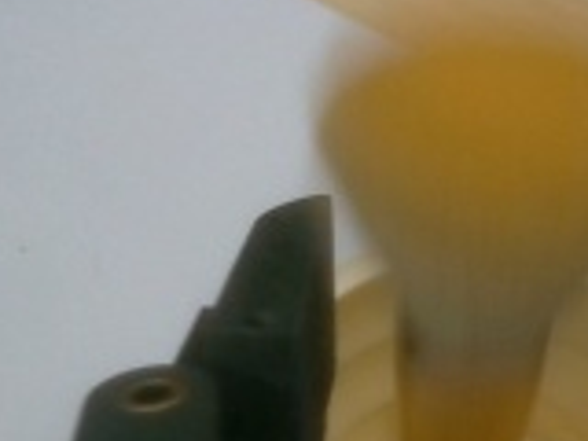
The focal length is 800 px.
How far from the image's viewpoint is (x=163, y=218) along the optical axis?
0.297 m

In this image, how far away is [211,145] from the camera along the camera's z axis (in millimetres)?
315

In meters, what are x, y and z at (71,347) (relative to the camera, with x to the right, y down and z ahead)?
(-0.071, 0.041, 0.271)

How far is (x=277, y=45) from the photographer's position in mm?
344

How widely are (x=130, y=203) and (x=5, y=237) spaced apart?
0.046m

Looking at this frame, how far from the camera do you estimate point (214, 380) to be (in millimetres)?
73

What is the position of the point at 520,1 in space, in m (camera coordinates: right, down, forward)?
(0.107, -0.104, 0.366)

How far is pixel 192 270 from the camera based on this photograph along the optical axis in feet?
0.922

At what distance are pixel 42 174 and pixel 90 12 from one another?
0.310 ft

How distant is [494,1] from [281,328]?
329 millimetres

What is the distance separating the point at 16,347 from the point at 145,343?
4.3 cm

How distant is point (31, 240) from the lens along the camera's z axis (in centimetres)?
30.1

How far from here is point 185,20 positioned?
1.193ft

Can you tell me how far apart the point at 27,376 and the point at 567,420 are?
0.553 ft

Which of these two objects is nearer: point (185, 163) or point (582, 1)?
point (185, 163)

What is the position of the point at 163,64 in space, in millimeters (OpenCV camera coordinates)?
(-54, -67, 348)

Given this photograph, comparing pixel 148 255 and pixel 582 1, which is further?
pixel 582 1

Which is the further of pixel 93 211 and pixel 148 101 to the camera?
pixel 148 101

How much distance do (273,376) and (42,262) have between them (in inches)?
9.27

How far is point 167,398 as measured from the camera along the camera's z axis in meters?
0.070

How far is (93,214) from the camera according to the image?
0.996 feet
